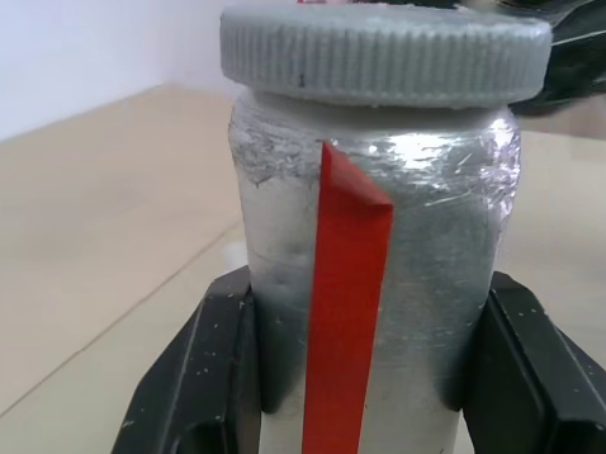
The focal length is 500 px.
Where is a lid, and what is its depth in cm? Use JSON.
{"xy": [380, 52], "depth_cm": 5.7}
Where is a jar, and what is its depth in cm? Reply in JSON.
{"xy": [408, 251], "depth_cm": 6.4}
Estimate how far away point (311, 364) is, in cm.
7.2
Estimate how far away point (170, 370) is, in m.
0.066
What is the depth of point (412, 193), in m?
0.062
